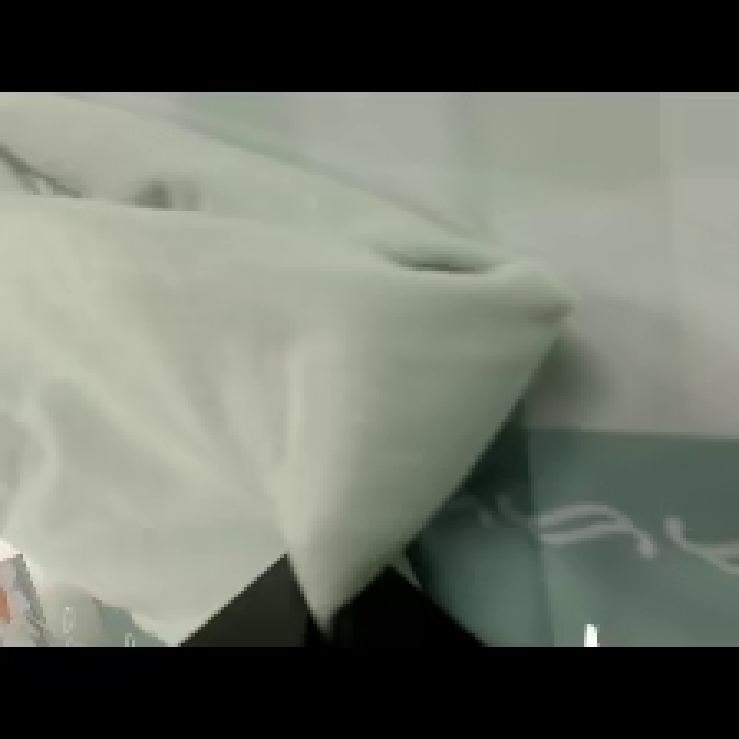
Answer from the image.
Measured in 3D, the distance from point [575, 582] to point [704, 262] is 7cm.
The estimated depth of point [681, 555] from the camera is 13cm.
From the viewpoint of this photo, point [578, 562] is 14cm away.
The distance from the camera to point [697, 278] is 11cm.
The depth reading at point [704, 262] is 11cm.
